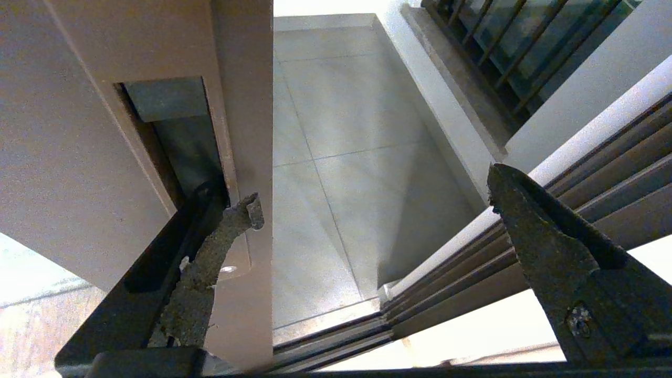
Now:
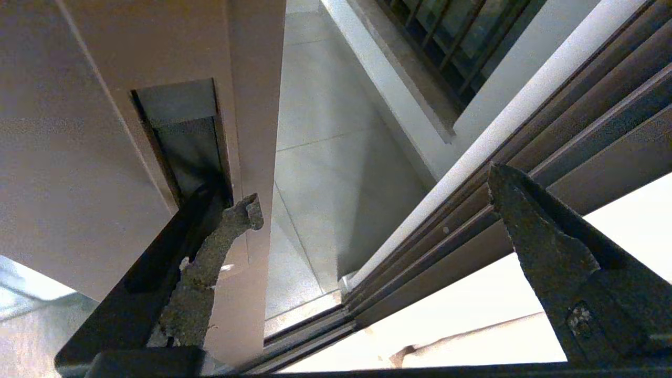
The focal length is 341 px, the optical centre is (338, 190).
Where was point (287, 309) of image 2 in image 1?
[327, 311]
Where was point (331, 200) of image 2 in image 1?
[375, 209]
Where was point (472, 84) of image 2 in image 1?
[528, 105]
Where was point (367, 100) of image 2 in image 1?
[416, 114]
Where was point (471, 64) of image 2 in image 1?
[528, 85]
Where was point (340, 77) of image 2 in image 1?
[392, 90]
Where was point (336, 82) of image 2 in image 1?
[387, 95]
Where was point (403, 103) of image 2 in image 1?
[453, 119]
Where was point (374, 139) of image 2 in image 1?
[421, 153]
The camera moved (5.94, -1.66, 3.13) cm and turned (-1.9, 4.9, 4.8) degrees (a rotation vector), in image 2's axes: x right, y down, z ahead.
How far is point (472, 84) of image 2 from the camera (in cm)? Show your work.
Match in image 1: (528, 105)
Lens distortion: small
Without the rotation = (528, 105) rotated by (1.9, -4.9, -4.8) degrees = (485, 83)
Shift in x = 485 - 472 = 13 px
Pixels from centre = 485 - 338 = 147 px
Depth = (focal length × move right - pixels from centre × move ahead) / shift = (341 × 5.94 - 147 × 3.13) / 13 = (2025.54 - 460.11) / 13 = 1565.43 / 13 = 120.4 cm
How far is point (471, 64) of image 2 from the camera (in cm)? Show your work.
Match in image 1: (528, 85)
Lens distortion: small
Without the rotation = (528, 85) rotated by (1.9, -4.9, -4.8) degrees = (484, 63)
Shift in x = 484 - 471 = 13 px
Pixels from centre = 484 - 338 = 146 px
Depth = (focal length × move right - pixels from centre × move ahead) / shift = (341 × 5.94 - 146 × 3.13) / 13 = (2025.54 - 456.98) / 13 = 1568.56 / 13 = 120.7 cm
